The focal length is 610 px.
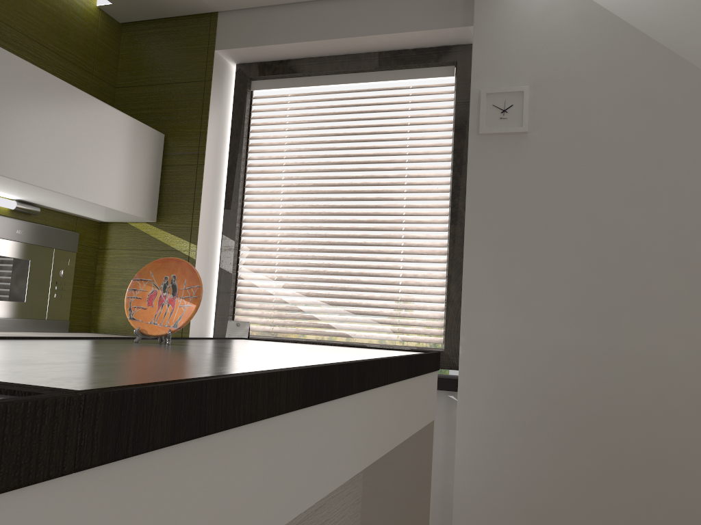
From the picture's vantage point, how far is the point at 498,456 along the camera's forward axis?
2205 millimetres

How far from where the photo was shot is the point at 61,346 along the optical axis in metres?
1.01

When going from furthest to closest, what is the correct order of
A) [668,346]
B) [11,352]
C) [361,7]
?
1. [361,7]
2. [668,346]
3. [11,352]

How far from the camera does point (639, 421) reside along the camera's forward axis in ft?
6.82

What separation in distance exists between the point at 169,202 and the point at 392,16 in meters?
1.34

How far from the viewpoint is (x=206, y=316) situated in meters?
2.93

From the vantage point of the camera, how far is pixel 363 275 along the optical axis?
2.76 m

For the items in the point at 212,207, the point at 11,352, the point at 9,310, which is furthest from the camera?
the point at 212,207

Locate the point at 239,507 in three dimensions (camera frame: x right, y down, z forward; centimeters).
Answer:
(-12, 26, 65)

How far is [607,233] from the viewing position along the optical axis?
2.18 meters

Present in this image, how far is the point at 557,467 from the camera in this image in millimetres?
2140

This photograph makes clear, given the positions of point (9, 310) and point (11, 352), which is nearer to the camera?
point (11, 352)

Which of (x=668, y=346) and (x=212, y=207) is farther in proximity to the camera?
(x=212, y=207)

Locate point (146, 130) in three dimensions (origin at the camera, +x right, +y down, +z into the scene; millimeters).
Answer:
(-944, -612, 2806)

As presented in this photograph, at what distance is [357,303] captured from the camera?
9.07ft

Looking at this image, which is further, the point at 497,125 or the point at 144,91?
the point at 144,91

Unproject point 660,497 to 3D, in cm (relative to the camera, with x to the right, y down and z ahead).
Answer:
(104, 79, 203)

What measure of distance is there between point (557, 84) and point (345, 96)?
1140 centimetres

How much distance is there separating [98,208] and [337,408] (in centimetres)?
202

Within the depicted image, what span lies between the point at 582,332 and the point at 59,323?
7.31 feet

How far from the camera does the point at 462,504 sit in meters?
2.22

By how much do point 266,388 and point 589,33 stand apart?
2.13m

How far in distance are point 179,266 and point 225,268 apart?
63.5 inches
